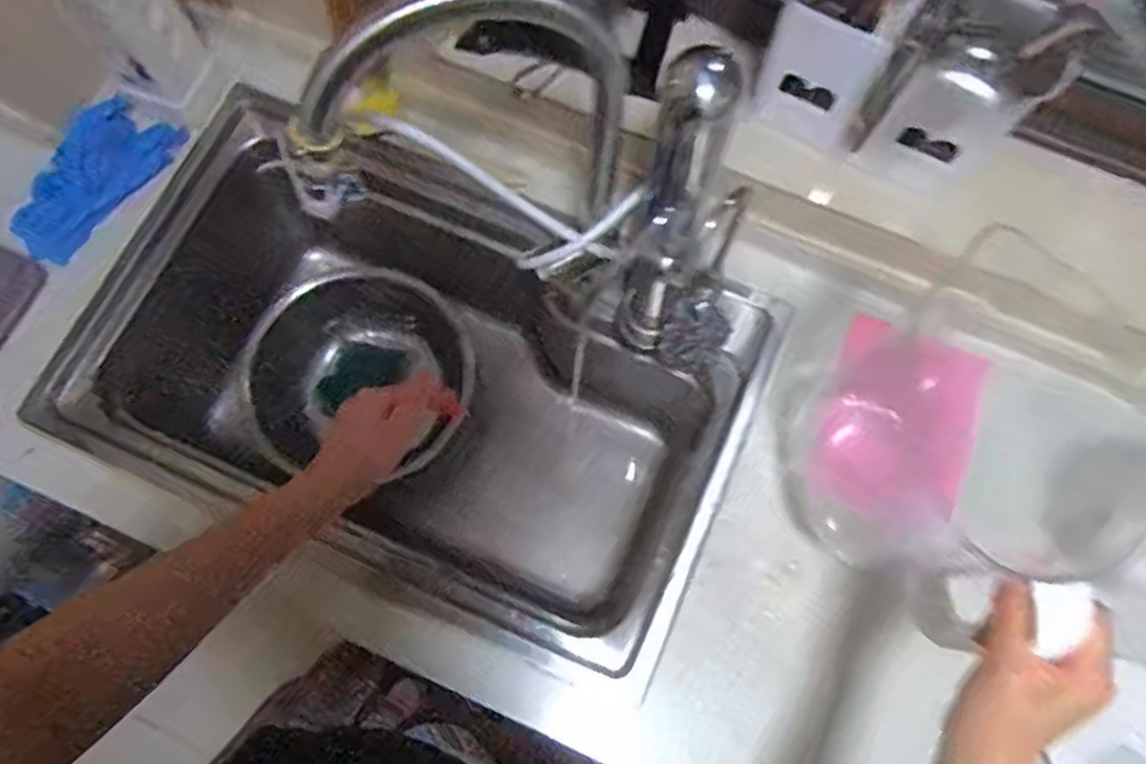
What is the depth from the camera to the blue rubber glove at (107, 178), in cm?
76.3
